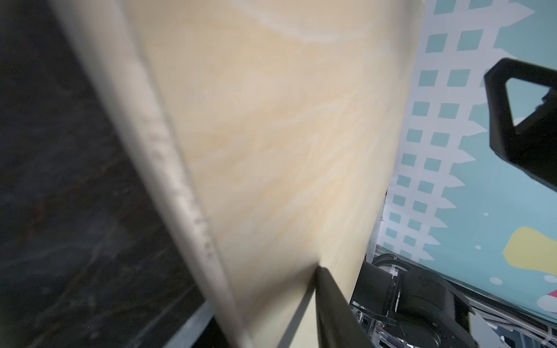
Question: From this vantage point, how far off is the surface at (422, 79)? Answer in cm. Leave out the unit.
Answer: 41

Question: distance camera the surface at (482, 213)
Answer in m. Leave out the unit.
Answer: 0.44

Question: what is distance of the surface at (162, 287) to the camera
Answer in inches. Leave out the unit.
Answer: 3

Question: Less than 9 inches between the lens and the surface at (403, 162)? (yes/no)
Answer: No.

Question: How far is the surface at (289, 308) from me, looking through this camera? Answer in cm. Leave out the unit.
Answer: 9

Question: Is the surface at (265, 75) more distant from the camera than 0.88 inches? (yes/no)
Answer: Yes.

